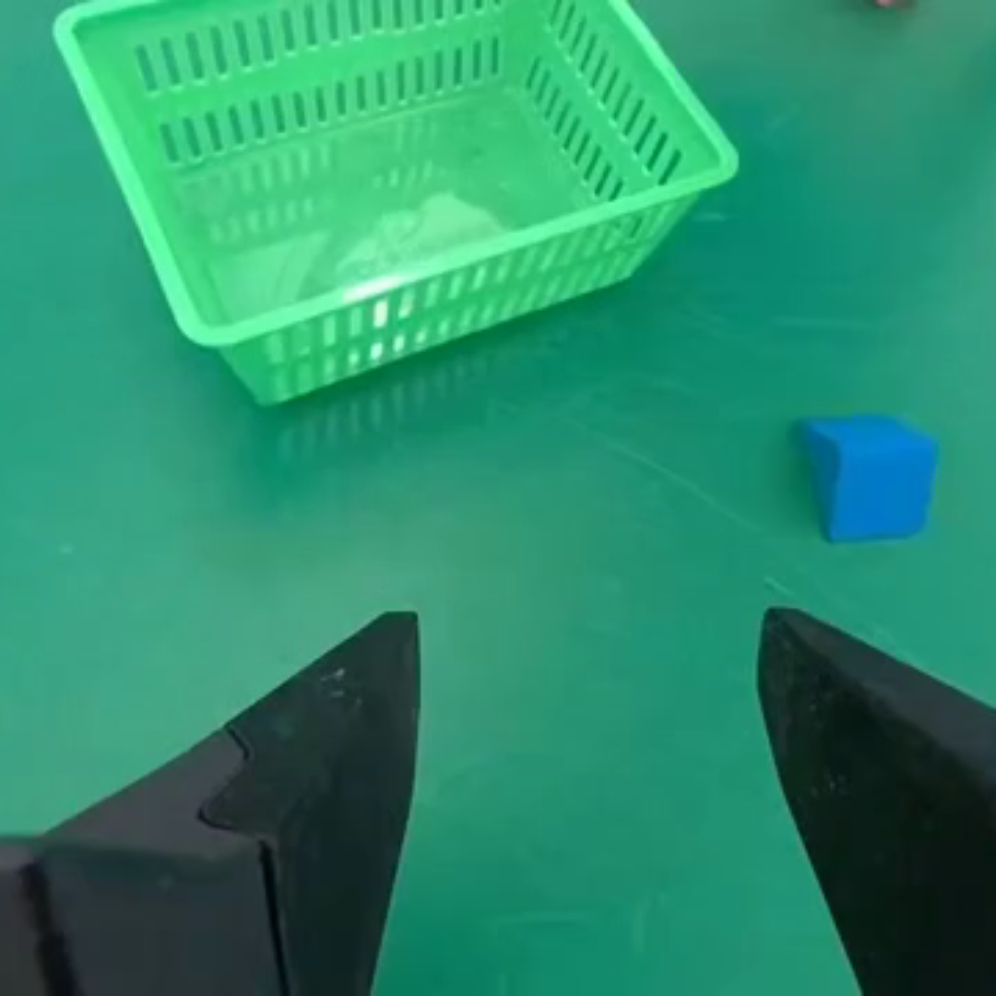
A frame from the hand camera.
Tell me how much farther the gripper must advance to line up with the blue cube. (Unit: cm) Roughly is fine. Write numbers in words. fourteen centimetres
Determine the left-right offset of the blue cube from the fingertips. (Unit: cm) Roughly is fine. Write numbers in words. right by nine centimetres
